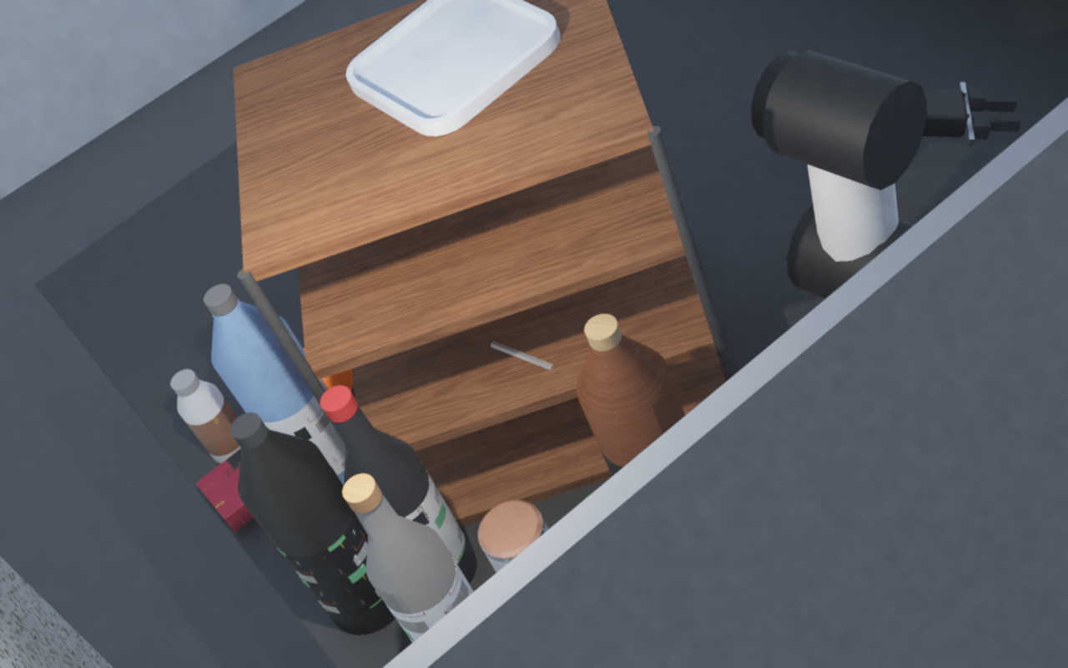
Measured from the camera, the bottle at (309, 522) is 1.4 metres away.
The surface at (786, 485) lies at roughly 1.0 metres from the camera.
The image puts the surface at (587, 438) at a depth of 1.6 metres.
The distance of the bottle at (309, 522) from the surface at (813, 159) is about 0.6 metres.
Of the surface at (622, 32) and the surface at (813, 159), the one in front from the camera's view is the surface at (813, 159).
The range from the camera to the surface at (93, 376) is 3.2 metres.
